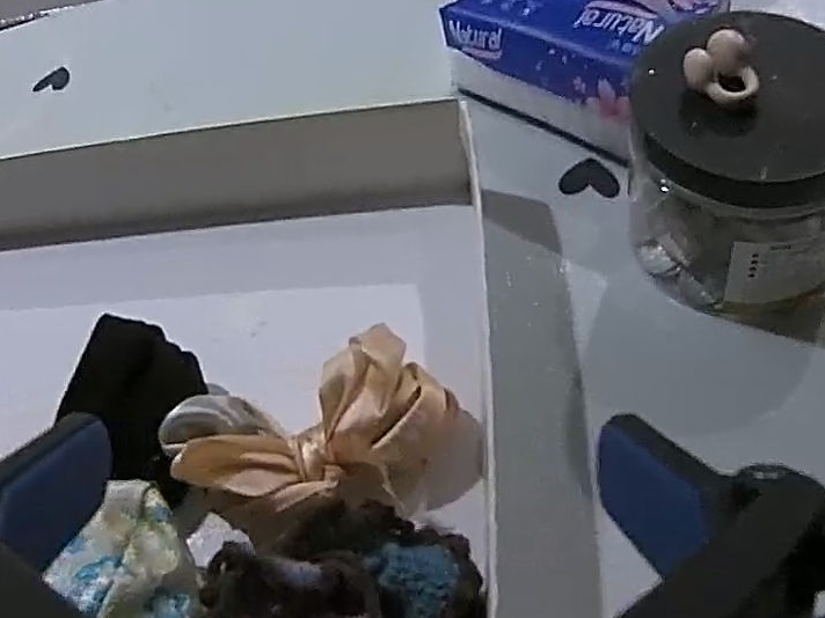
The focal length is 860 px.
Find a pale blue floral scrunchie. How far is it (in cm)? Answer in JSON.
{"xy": [123, 563], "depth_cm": 23.4}
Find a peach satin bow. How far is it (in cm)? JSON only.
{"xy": [343, 441], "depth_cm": 27.5}
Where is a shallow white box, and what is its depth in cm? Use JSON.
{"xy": [169, 181], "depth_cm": 40.3}
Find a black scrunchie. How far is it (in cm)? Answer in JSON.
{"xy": [134, 372], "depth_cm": 29.5}
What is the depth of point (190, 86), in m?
0.51
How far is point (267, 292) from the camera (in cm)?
37.2
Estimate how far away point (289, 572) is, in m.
0.21
